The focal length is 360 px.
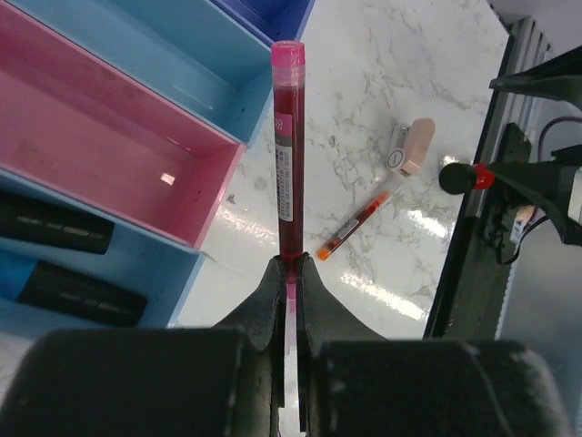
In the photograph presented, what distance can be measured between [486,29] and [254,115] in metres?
0.48

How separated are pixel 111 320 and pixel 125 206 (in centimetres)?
8.1

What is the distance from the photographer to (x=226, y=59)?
0.902 feet

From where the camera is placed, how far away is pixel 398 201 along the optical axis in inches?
16.64

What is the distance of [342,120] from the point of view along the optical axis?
14.88 inches

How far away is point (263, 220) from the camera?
326 mm

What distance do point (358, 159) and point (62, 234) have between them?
0.28m

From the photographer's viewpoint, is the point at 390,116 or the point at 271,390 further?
the point at 390,116

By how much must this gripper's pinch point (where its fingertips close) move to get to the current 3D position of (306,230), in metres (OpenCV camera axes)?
(0.012, -0.008, 0.202)

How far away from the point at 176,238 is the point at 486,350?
0.660 feet

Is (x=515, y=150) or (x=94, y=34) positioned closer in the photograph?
(x=94, y=34)

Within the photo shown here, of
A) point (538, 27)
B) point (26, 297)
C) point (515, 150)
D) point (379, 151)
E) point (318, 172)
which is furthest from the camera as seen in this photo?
point (538, 27)

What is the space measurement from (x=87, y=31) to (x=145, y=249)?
0.16 m

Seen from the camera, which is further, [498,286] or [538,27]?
[538,27]

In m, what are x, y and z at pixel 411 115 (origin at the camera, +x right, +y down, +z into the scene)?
(0.142, -0.128, 0.438)

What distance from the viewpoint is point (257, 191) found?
12.74 inches

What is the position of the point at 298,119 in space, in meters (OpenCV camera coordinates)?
(0.001, -0.029, 0.105)

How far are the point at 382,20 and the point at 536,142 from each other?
377mm

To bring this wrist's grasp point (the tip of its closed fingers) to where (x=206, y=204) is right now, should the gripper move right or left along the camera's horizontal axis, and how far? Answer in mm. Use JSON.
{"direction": "left", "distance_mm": 56}

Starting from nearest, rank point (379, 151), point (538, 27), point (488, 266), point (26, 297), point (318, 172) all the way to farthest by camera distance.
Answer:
point (26, 297) < point (318, 172) < point (379, 151) < point (488, 266) < point (538, 27)

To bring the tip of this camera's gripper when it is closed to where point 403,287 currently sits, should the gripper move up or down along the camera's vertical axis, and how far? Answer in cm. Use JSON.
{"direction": "down", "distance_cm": 6.2}

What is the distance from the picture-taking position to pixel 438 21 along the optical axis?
469 millimetres

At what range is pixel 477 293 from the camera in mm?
503

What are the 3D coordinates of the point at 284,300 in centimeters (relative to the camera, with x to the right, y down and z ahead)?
(-0.3, 2.2, 9.8)

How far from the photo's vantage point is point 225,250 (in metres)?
0.31

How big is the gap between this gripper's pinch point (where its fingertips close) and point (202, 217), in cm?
9.8

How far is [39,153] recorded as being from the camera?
0.23 meters
